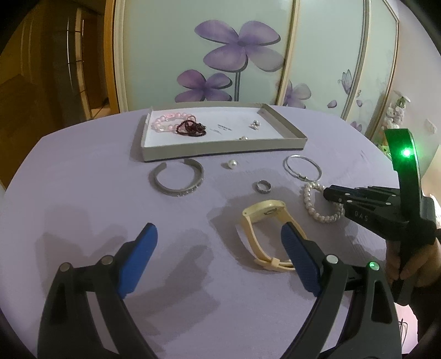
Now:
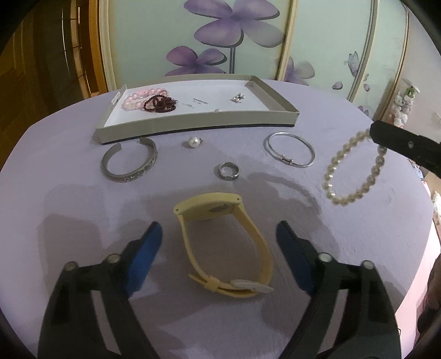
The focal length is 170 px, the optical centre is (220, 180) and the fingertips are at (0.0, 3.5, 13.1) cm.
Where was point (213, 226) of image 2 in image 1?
[263, 225]
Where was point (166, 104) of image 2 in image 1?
[197, 129]
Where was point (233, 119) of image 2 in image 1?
[258, 145]
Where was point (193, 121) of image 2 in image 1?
[228, 146]
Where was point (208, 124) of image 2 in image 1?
[240, 149]
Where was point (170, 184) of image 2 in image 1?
[221, 197]
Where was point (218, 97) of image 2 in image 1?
[239, 124]
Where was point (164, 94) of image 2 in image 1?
[193, 119]
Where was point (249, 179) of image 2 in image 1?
[279, 192]
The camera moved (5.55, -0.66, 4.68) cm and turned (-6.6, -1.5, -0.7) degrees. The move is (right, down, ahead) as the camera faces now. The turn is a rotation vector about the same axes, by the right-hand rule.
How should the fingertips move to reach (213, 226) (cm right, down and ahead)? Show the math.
In image 1: (263, 225)
Lens distortion: too large to triangulate
Depth ~ 13.4 cm
Right of the camera = (x - centre x) * depth / focal length = (213 - 220) * 13.4 / 170 = -0.6 cm
Down from the camera = (y - centre y) * depth / focal length = (226 - 180) * 13.4 / 170 = 3.6 cm
From the fingertips = (right, down, depth) - fingertips = (-0.6, 3.6, 13.4) - (0.0, 3.5, 13.1) = (-0.6, 0.1, 0.3) cm
Would closing now pinch that exact spot? yes
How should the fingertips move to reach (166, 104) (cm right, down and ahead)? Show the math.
In image 1: (197, 129)
Lens distortion: too large to triangulate
Depth ~ 24.7 cm
Right of the camera ~ -8.8 cm
Down from the camera ~ -12.3 cm
From the fingertips = (right, down, depth) - fingertips = (-8.8, -12.3, 24.7) - (0.0, 3.5, 13.1) = (-8.8, -15.8, 11.6) cm
Would closing now pinch that exact spot? no
